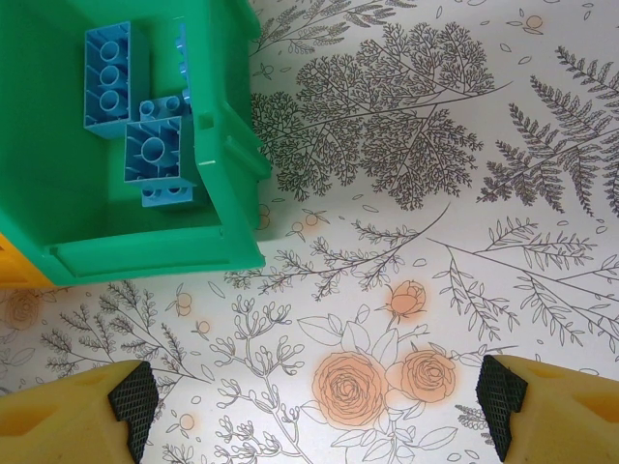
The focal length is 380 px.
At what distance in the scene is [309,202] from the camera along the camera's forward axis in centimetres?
21.5

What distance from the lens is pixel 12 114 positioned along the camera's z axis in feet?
0.602

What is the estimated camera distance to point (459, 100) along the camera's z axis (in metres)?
0.203

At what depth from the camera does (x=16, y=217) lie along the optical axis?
0.180 meters

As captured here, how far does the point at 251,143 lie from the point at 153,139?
60 millimetres

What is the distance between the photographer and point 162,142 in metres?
0.204

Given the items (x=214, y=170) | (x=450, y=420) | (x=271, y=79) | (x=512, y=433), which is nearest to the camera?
(x=512, y=433)

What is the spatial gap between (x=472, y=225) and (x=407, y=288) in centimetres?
4.7

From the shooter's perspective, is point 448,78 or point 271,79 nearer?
point 448,78

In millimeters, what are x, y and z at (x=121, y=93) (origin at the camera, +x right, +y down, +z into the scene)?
(-115, -83, 225)

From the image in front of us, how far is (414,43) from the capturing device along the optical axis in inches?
8.34

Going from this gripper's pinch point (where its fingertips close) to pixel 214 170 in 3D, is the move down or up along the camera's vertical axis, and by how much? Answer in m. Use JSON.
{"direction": "up", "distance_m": 0.060}

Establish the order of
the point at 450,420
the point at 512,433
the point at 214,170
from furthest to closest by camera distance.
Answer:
the point at 450,420
the point at 214,170
the point at 512,433

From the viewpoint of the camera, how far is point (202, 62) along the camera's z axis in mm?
152

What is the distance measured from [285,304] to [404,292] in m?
0.065

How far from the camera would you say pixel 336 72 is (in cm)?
22.0

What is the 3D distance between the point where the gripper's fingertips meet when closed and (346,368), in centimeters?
11.5

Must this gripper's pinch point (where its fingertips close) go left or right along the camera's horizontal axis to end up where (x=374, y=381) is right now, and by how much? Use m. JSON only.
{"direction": "right", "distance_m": 0.031}

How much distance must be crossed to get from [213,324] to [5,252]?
114 millimetres

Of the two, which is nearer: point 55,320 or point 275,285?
point 275,285

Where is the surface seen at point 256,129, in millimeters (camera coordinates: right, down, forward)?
(-33, -62, 227)

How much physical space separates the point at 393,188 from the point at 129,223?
0.532 feet

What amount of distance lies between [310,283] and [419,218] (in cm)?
6.8

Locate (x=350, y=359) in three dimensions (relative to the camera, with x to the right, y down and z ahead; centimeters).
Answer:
(2.0, 6.8, 20.1)

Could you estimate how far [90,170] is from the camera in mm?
228

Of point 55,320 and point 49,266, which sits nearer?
point 49,266

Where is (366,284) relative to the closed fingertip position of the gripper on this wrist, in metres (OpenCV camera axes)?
(0.028, -0.007, 0.110)
